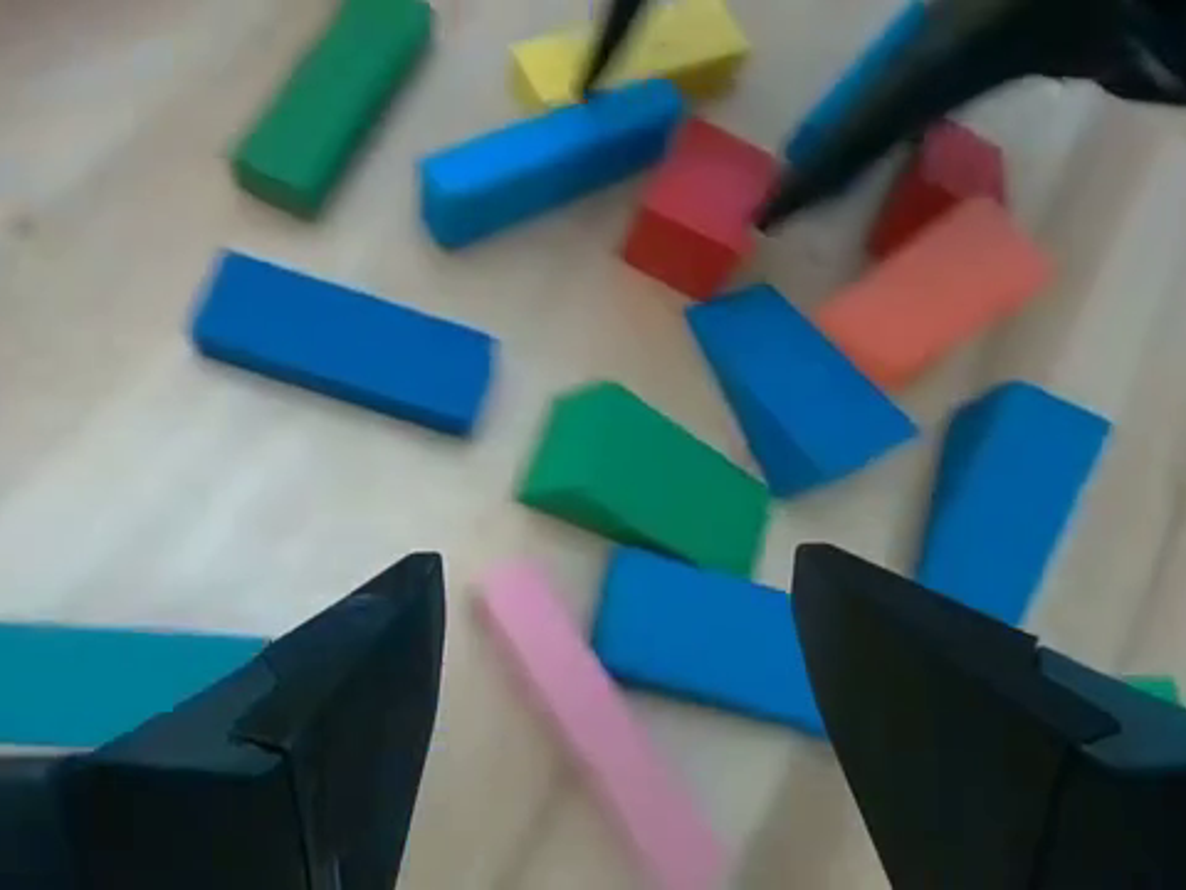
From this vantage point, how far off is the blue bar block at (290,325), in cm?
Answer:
about 19.2 cm
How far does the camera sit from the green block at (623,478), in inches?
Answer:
about 7.4 in
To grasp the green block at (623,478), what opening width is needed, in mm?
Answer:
about 32 mm
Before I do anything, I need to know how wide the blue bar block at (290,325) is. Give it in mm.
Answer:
about 27 mm
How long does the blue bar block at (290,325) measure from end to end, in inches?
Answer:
about 2.8 in
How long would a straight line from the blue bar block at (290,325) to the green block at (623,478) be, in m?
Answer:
about 0.088 m
